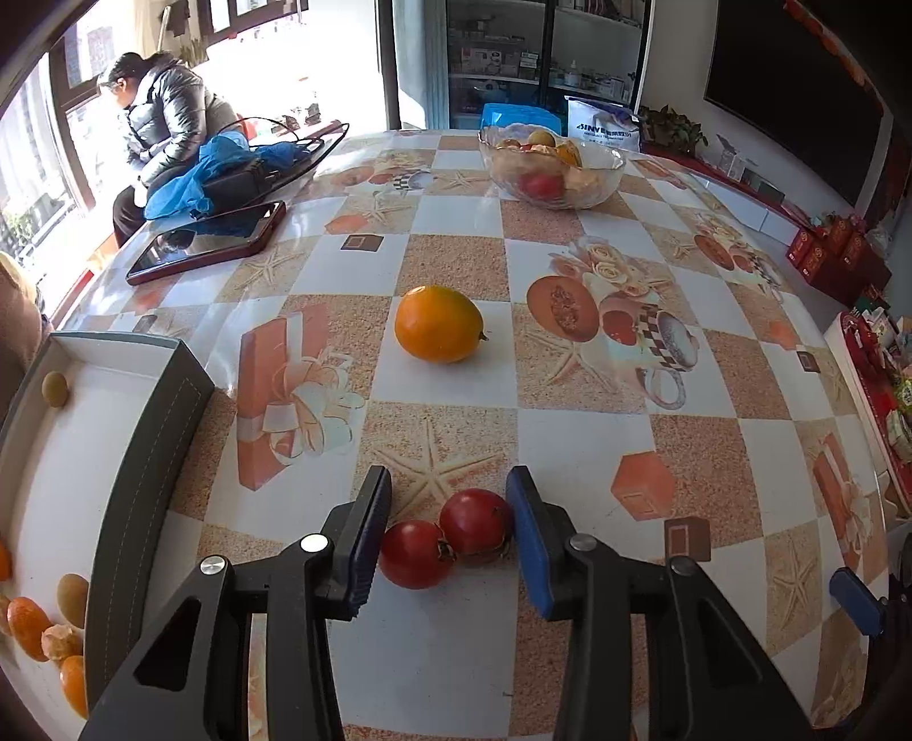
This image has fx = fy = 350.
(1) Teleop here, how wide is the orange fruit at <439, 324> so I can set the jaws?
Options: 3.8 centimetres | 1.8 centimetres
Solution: 3.8 centimetres
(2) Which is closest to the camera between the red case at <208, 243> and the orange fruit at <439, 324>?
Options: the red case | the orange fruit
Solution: the orange fruit
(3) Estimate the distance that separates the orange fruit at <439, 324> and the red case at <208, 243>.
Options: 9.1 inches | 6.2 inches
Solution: 9.1 inches
